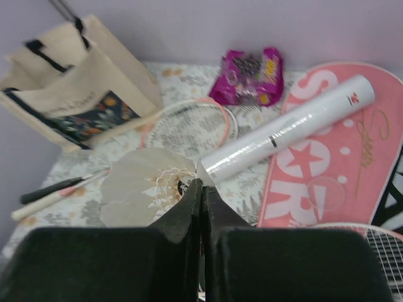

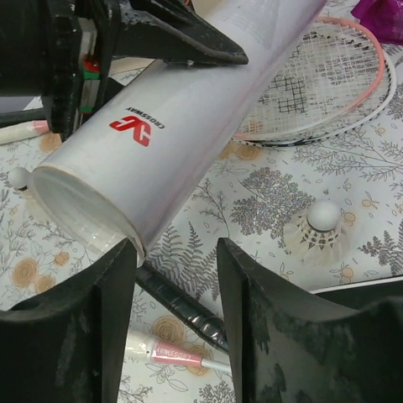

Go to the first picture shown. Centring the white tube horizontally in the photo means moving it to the left.
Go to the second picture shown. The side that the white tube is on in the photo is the left.
